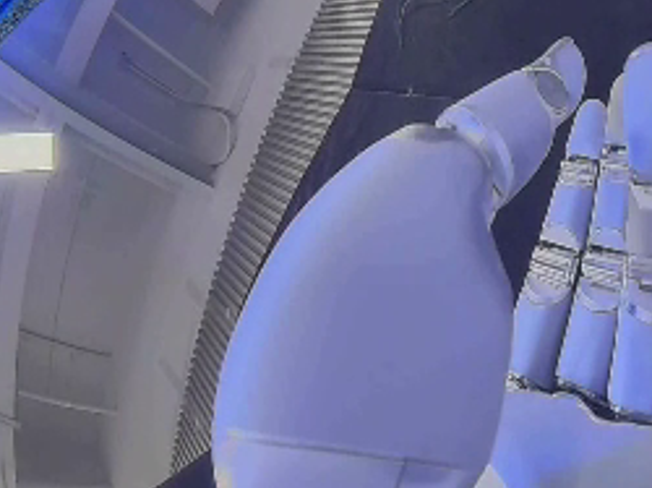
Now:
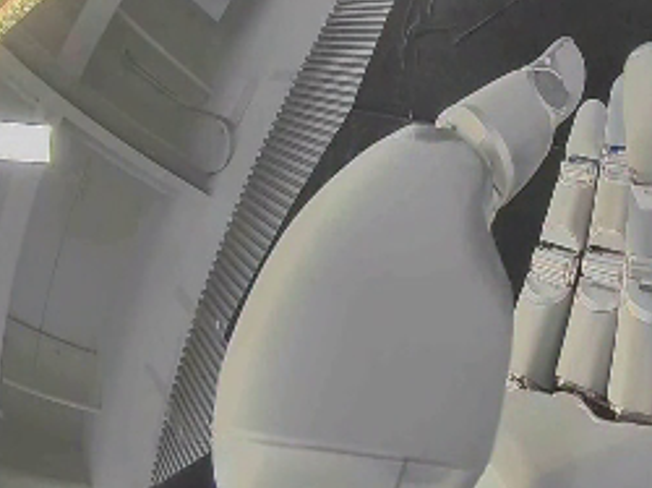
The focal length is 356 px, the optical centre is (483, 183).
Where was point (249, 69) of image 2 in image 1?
[246, 58]
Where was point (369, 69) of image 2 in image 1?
[366, 48]
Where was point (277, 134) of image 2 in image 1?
[278, 120]
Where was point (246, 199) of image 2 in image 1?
[250, 187]
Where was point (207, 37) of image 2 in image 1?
[203, 31]
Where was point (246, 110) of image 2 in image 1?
[246, 100]
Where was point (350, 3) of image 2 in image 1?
out of view
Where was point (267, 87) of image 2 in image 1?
[265, 74]
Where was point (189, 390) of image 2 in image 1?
[203, 381]
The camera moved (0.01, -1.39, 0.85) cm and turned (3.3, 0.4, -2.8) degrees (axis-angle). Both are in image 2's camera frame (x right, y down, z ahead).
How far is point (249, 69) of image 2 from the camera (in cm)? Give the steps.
In image 1: (246, 58)
Lens distortion: too large to triangulate
Depth by eye: about 160.3 cm
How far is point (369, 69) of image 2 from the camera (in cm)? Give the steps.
In image 1: (366, 48)
Lens distortion: too large to triangulate
Depth by eye: about 133.3 cm
